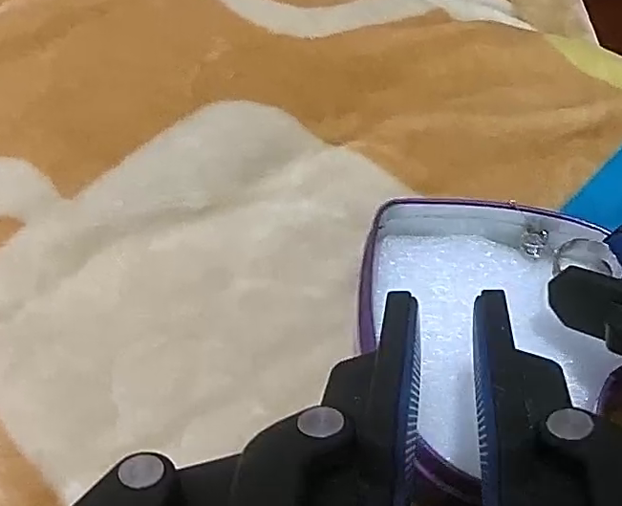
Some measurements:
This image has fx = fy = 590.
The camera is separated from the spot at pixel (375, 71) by 0.252 m.
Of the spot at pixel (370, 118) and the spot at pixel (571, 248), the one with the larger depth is the spot at pixel (370, 118).
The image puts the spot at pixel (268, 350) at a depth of 0.188 m.
